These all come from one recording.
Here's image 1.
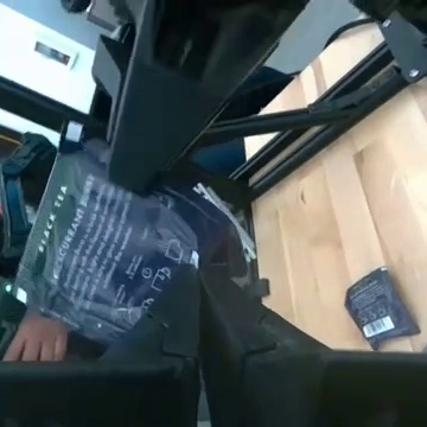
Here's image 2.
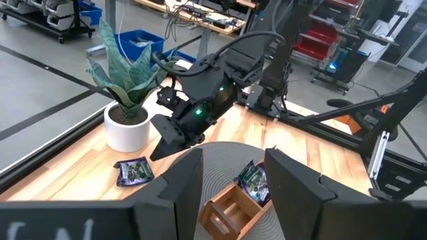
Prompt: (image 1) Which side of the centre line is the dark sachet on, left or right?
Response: right

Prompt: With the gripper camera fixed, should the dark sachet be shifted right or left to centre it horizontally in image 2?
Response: right

